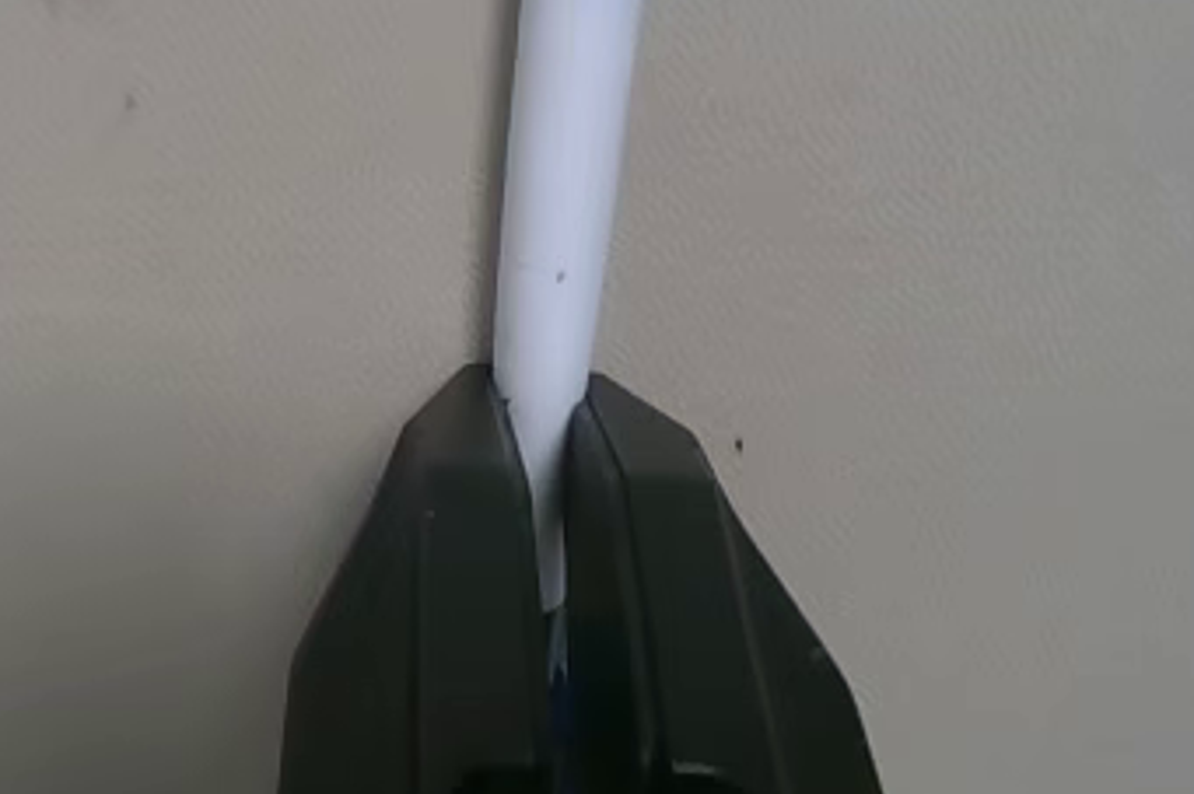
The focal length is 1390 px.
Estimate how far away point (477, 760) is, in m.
0.080
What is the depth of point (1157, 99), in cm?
13.1
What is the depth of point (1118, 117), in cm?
13.1
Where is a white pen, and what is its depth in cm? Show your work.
Pixel: (582, 96)
Edges: (502, 167), (617, 178)
Size in pixels = √((617 - 502)² + (178 - 167)²) = 116 px
Real size ≈ 1.1 cm
Depth = focal length × real size / size in pixels = 1390 × 1.1 / 116 = 13.2 cm
